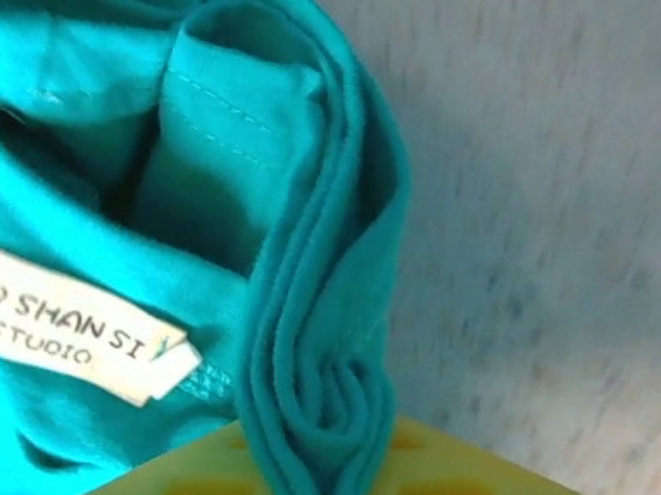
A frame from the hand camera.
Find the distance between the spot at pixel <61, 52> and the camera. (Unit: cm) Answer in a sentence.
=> In this image, the depth of the spot at pixel <61, 52> is roughly 10.1 centimeters.
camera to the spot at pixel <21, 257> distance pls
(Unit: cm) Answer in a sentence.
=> The z-distance from the camera to the spot at pixel <21, 257> is 10.2 centimeters.
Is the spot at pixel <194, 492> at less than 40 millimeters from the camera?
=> no
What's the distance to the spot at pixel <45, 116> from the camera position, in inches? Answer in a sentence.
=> The spot at pixel <45, 116> lies at roughly 4.0 inches from the camera.
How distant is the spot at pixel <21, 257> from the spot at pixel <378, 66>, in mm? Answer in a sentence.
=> The 3D distance between the spot at pixel <378, 66> and the spot at pixel <21, 257> comes to 103 millimeters.
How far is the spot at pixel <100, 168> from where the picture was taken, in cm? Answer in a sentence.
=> The camera sees the spot at pixel <100, 168> at a depth of 11.0 centimeters.
